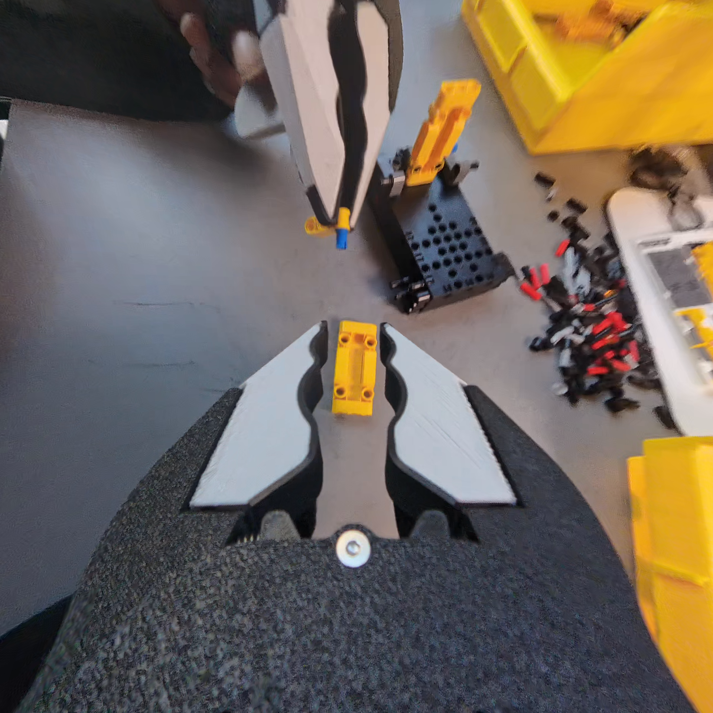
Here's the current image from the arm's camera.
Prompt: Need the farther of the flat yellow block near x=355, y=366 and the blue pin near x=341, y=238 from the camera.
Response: Probably the flat yellow block.

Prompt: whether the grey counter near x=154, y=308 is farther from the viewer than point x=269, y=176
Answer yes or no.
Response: no

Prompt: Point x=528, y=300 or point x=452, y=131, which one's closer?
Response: Point x=452, y=131 is closer to the camera.

